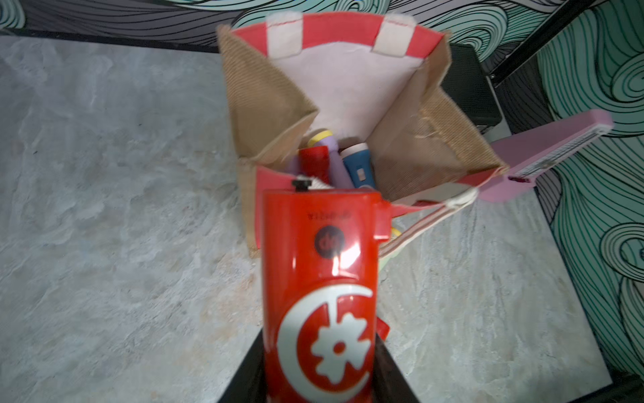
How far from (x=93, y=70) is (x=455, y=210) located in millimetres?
601

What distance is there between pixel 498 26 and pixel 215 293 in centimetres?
82.8

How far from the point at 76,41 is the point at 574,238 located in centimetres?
112.9

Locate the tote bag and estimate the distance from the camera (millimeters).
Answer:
[265, 104], 238 millimeters

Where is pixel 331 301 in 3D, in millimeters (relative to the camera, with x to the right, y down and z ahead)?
(4, 24, 62)

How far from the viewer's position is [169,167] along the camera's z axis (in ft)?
1.237

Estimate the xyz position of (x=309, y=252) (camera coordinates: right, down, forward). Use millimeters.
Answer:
(-2, 12, 61)

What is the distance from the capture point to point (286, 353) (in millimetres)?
62

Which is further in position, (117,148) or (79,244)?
(117,148)

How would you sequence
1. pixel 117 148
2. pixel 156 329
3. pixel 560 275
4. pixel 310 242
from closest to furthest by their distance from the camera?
pixel 310 242 → pixel 156 329 → pixel 117 148 → pixel 560 275

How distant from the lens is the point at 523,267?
474 millimetres

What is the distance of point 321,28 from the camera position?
0.225 meters

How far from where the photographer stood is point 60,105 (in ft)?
1.213

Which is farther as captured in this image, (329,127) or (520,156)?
(520,156)

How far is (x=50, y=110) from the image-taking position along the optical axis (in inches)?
14.34

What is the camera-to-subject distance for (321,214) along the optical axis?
6.1 centimetres

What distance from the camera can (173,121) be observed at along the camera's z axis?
40.2cm

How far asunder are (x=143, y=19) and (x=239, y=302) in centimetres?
51.3
